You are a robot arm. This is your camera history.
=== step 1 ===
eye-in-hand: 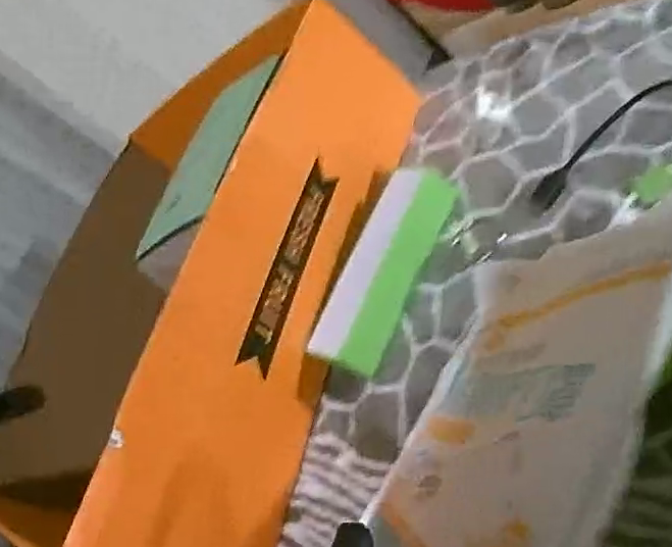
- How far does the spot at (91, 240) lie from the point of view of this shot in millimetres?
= 458
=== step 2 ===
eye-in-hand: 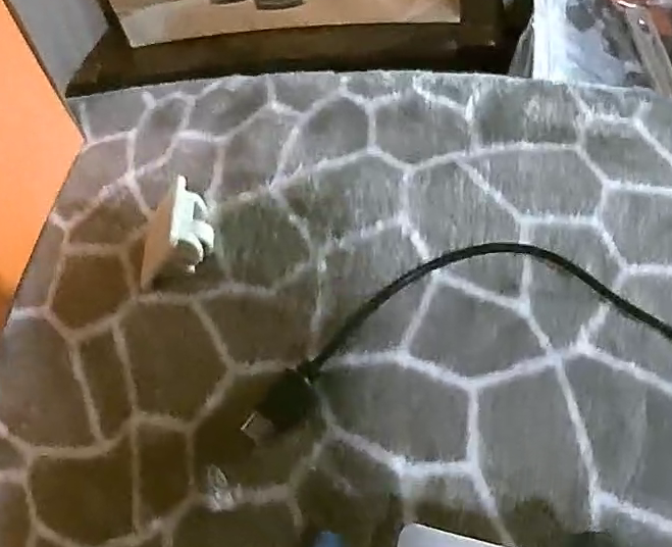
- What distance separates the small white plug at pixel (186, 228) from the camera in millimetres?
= 163
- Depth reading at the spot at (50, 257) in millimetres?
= 193
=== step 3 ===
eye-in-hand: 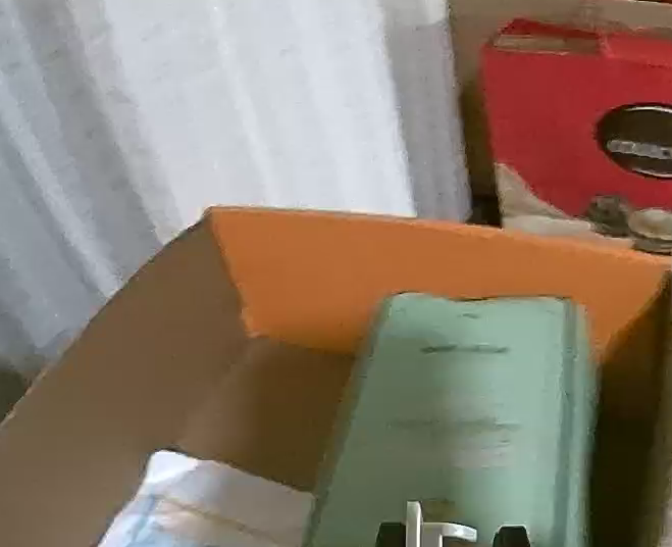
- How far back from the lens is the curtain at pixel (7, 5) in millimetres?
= 314
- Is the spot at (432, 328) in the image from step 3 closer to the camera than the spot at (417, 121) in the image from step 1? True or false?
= True.
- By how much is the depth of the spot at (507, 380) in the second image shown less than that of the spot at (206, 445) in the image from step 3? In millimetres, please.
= 181
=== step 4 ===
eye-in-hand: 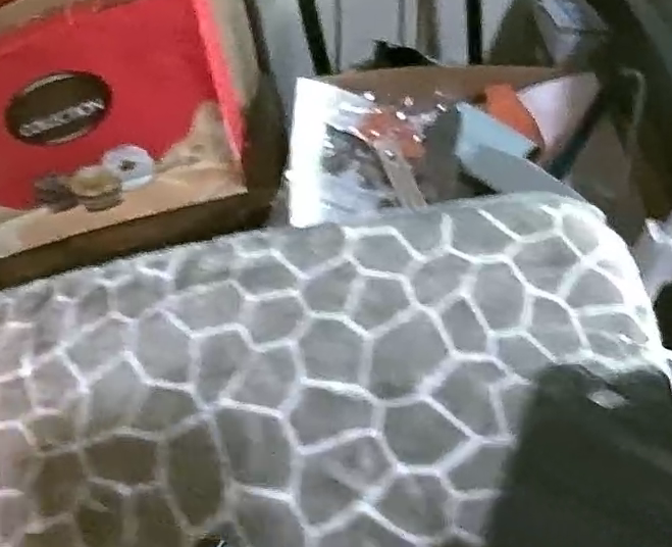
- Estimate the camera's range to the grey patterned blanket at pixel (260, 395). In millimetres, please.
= 244
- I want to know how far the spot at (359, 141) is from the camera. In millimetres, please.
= 653
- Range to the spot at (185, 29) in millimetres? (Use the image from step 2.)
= 565
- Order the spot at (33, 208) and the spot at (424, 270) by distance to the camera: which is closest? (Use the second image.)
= spot at (424, 270)
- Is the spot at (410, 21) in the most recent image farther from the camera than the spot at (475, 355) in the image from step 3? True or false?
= True.
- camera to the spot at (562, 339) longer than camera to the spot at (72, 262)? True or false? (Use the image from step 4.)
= False.
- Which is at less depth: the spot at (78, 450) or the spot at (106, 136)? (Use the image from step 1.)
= spot at (78, 450)
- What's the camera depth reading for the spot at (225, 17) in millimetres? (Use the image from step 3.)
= 405
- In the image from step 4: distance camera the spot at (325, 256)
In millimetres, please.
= 295
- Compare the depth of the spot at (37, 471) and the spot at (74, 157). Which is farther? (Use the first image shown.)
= spot at (74, 157)
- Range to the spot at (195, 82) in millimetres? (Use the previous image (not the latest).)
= 373
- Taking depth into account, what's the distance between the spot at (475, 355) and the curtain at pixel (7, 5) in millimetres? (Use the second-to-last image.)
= 329
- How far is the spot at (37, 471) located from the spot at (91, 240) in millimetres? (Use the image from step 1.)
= 174
